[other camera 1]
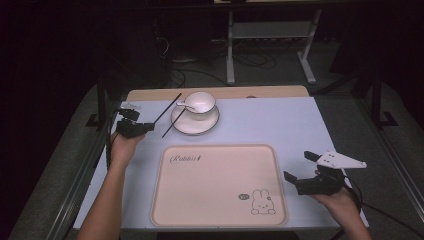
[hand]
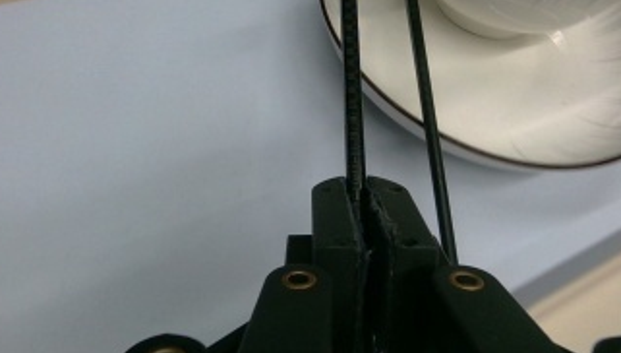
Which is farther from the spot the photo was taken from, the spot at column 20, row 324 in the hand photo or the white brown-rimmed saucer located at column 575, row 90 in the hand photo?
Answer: the white brown-rimmed saucer located at column 575, row 90 in the hand photo
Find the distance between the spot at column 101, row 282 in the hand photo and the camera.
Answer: 6.2 inches
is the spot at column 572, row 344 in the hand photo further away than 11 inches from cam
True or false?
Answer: false
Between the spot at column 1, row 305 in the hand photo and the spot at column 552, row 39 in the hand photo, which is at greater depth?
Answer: the spot at column 552, row 39 in the hand photo
